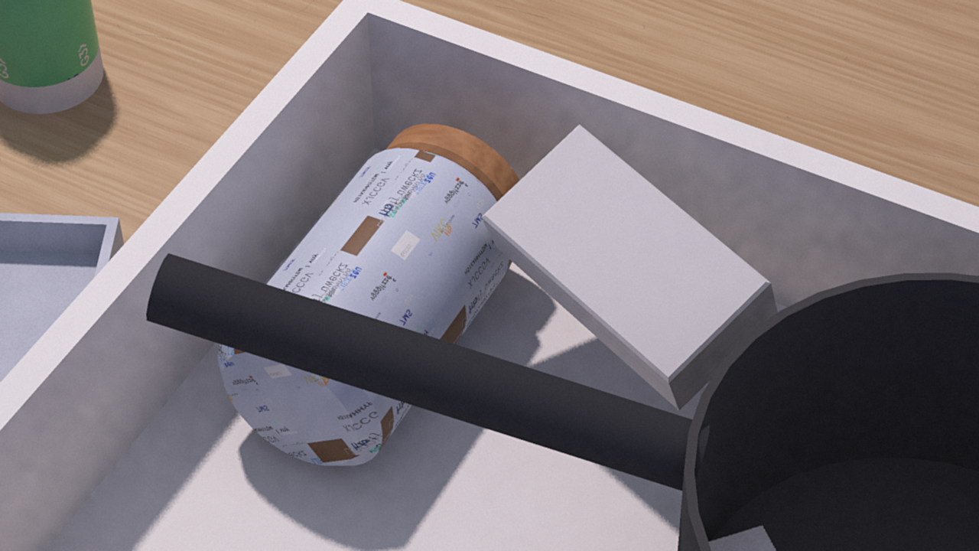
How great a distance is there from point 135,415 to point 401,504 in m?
0.10

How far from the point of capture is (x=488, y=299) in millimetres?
763

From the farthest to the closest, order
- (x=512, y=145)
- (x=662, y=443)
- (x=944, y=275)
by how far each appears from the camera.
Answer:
(x=512, y=145), (x=944, y=275), (x=662, y=443)

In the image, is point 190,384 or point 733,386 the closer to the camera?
point 733,386

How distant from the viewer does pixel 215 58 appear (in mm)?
858

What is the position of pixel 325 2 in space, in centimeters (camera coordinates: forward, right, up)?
(88.3, -7.2, 12.0)

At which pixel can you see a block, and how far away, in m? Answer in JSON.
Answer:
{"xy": [630, 265], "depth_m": 0.678}

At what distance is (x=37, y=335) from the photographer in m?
0.75

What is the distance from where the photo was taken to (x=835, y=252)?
28.69 inches

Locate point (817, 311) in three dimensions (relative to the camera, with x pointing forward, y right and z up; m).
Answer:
(0.640, 0.104, -0.012)

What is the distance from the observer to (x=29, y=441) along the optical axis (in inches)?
25.53

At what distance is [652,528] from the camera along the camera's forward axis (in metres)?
0.69

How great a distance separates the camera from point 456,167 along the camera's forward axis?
0.72 m

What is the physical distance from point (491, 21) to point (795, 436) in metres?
0.27

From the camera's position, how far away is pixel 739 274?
66.8 cm

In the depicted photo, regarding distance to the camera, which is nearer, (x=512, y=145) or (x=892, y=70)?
(x=512, y=145)

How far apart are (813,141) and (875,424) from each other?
0.553ft
